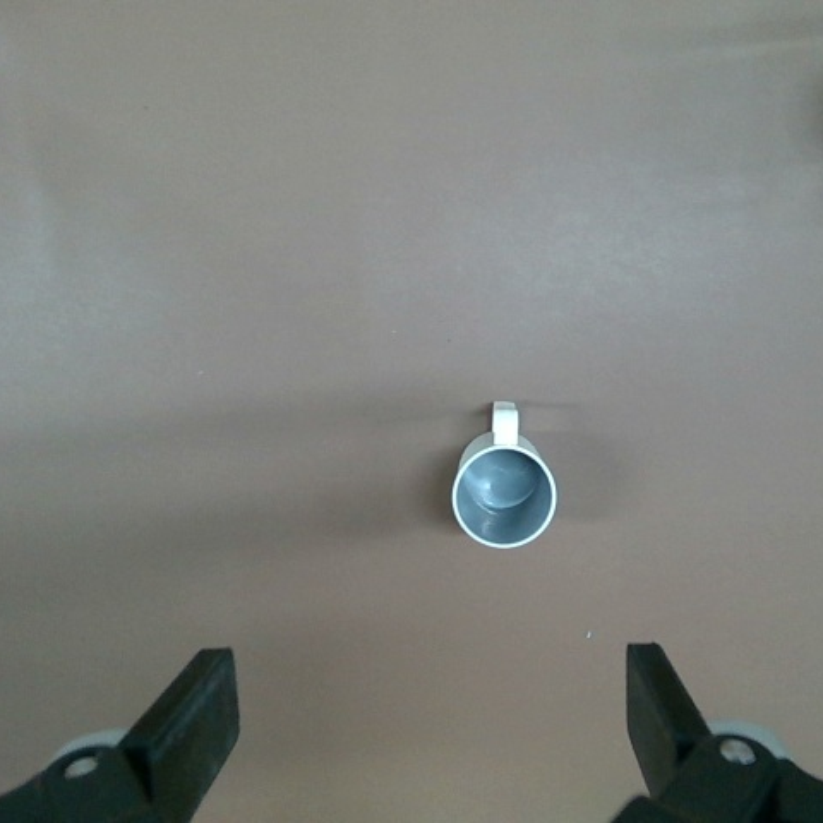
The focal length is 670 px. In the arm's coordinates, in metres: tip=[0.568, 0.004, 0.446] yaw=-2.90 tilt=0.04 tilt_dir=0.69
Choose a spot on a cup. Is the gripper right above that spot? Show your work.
Cup: at (504, 489)
Spot straight below the gripper: (477, 415)
Error right in the picture ≈ 0.025 m
Error up in the picture ≈ -0.066 m
Picture right, in the arm's axes = (cos(yaw), sin(yaw)) = (cos(-2.90), sin(-2.90)) = (-0.971, -0.239)
Picture up, in the arm's axes = (-sin(yaw), cos(yaw)) = (0.239, -0.971)
Move = error right × picture right + error up × picture up = 0.025 × (-0.971, -0.239) + (-0.066) × (0.239, -0.971) = (-0.040, 0.058) m
New position = tip + move = (0.568, 0.004) + (-0.040, 0.058) = (0.528, 0.062) m
Length of the move = √((-0.040)² + 0.058²) = 0.070 m
Lined up (within 0.02 m)? 0.070 ≥ 0.02, so no
